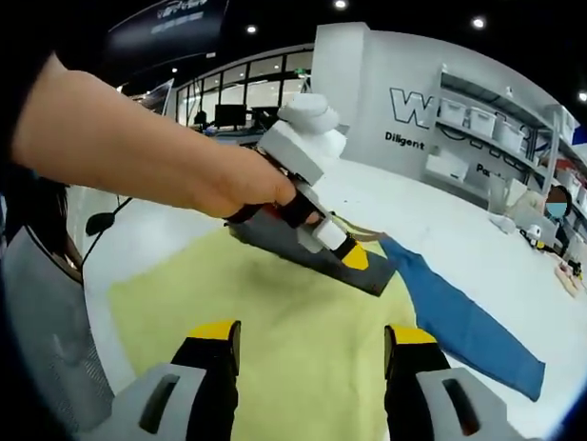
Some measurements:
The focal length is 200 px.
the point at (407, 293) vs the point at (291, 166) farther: the point at (407, 293)
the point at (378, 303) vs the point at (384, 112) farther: the point at (384, 112)
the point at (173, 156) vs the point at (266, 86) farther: the point at (266, 86)
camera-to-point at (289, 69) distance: 301.6 cm
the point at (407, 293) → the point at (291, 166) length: 22.6 cm
